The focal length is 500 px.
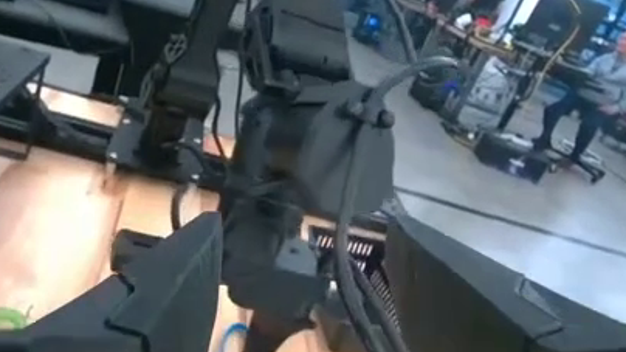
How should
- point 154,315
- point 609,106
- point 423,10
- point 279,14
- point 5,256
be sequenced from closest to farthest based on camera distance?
point 154,315 < point 279,14 < point 5,256 < point 609,106 < point 423,10

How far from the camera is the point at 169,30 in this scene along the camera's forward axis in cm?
92.7

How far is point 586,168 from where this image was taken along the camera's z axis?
16.855 feet

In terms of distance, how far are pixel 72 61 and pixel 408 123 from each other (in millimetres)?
3830

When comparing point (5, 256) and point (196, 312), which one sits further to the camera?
point (5, 256)

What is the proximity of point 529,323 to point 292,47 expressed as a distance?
0.961 feet

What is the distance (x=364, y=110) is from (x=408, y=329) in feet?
0.654

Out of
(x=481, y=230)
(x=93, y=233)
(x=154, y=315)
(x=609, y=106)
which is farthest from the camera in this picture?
(x=609, y=106)

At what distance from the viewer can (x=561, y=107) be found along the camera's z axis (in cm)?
460.2

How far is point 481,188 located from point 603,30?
2.331 meters

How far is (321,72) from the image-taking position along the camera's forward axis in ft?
1.142

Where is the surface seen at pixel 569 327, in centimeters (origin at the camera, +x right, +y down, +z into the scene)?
(3.1, 1.8, 6.5)

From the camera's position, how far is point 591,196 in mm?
4671

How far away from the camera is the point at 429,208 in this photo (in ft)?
10.273

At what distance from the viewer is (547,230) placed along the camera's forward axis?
3.525 meters

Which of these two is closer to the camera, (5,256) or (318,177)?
(318,177)

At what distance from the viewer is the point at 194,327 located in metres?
0.080

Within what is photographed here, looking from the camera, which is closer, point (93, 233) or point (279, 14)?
point (279, 14)

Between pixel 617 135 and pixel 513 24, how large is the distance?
1.916m

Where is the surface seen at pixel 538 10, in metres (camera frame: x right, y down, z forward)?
(1.975, -1.467, 4.517)

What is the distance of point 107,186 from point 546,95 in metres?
4.799

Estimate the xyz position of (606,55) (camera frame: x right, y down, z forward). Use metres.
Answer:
(2.485, -1.036, 4.429)

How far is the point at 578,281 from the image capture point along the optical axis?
9.885 ft
